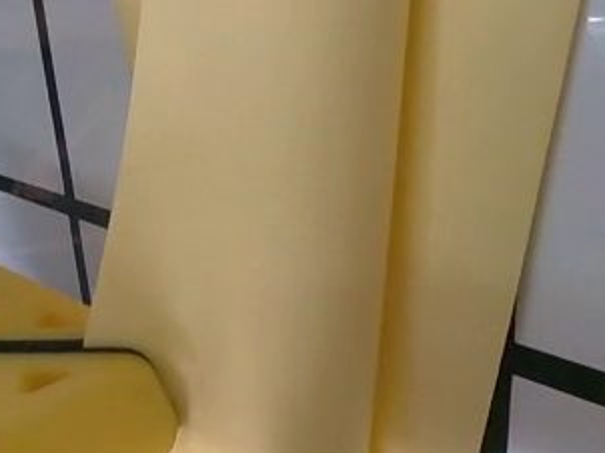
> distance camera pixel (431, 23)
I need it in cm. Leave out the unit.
8.4
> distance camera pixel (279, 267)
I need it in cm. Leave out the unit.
8.9
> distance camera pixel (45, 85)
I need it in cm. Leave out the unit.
15.5
